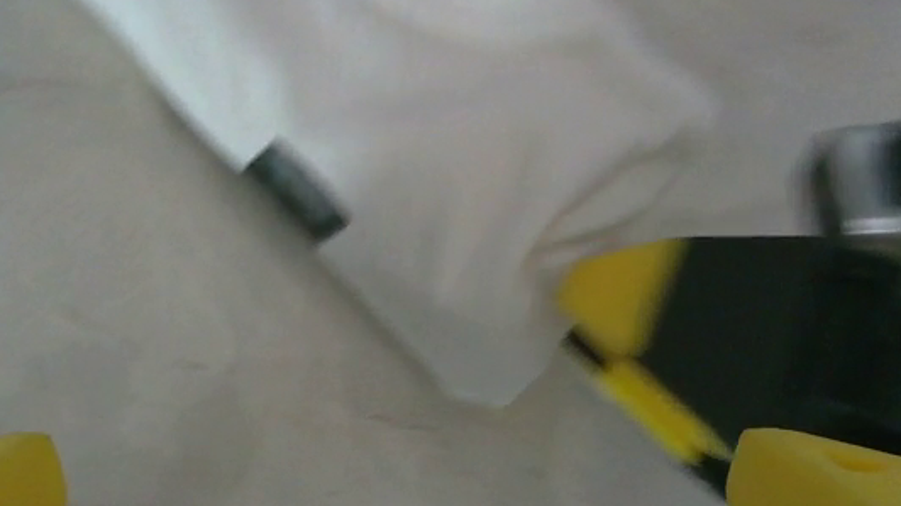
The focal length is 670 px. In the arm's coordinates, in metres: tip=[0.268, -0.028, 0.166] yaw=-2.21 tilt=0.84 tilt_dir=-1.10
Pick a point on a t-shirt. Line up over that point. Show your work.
T-shirt: at (417, 63)
Going straight down, the gripper lands at: (197, 432)
Error right in the picture ≈ 0.061 m
Error up in the picture ≈ 0.128 m
Picture right, in the arm's axes = (cos(yaw), sin(yaw)) = (cos(-2.21), sin(-2.21)) = (-0.597, -0.803)
Picture up, in the arm's axes = (-sin(yaw), cos(yaw)) = (0.803, -0.597)
Move = error right × picture right + error up × picture up = 0.061 × (-0.597, -0.803) + 0.128 × (0.803, -0.597) = (0.066, -0.125) m
Target = tip + move = (0.268, -0.028) + (0.066, -0.125) = (0.334, -0.153) m
Length of the move = √(0.066² + (-0.125)²) = 0.141 m
Lined up before moving (within 0.02 m)? 0.141 ≥ 0.02, so no
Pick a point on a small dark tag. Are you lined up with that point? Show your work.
Small dark tag: at (298, 190)
Going straight down, the gripper lands at: (197, 432)
Error right in the picture ≈ 0.026 m
Error up in the picture ≈ 0.081 m
Picture right, in the arm's axes = (cos(yaw), sin(yaw)) = (cos(-2.21), sin(-2.21)) = (-0.597, -0.803)
Picture up, in the arm's axes = (-sin(yaw), cos(yaw)) = (0.803, -0.597)
Move = error right × picture right + error up × picture up = 0.026 × (-0.597, -0.803) + 0.081 × (0.803, -0.597) = (0.050, -0.069) m
Target = tip + move = (0.268, -0.028) + (0.050, -0.069) = (0.318, -0.097) m
Length of the move = √(0.050² + (-0.069)²) = 0.085 m
Lined up (within 0.02 m)? 0.085 ≥ 0.02, so no
